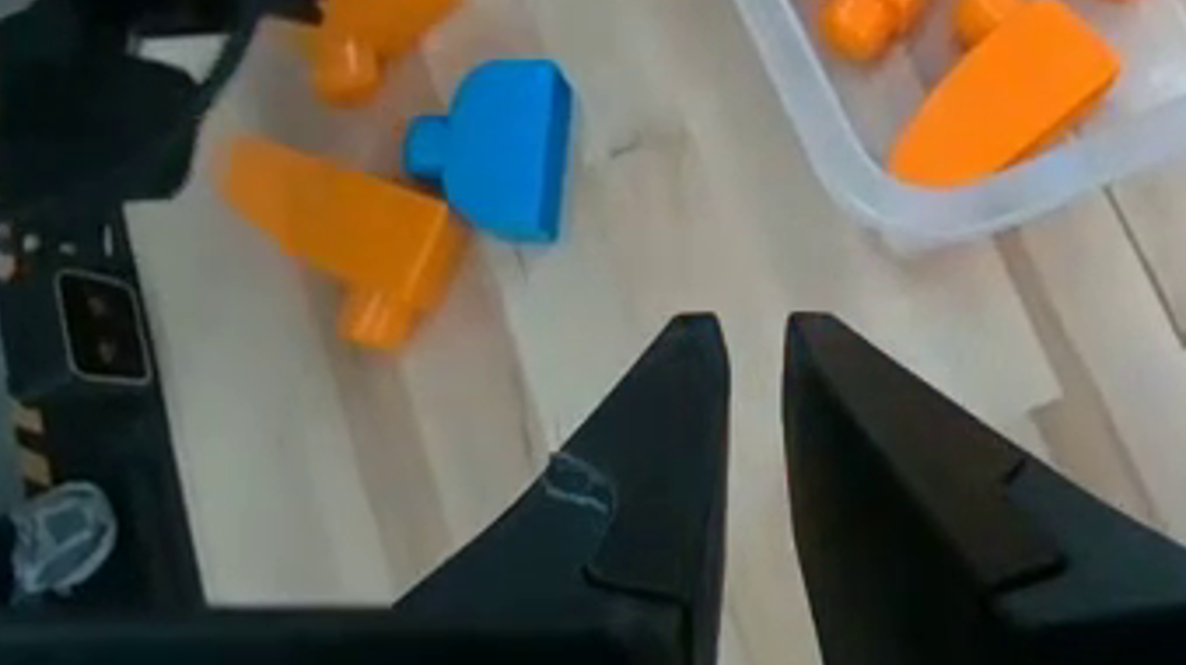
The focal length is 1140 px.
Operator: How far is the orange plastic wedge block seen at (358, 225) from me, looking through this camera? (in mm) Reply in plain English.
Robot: From the viewpoint of this photo, the orange plastic wedge block seen at (358, 225) is 417 mm away.
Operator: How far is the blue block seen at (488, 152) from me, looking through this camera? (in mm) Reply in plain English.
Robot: From the viewpoint of this photo, the blue block seen at (488, 152) is 417 mm away.
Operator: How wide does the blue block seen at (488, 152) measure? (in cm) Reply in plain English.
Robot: Edge to edge, the blue block seen at (488, 152) spans 6.1 cm.
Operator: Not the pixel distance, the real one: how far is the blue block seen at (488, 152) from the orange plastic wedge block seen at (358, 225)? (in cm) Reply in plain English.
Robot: The 3D distance between the blue block seen at (488, 152) and the orange plastic wedge block seen at (358, 225) comes to 5.5 cm.
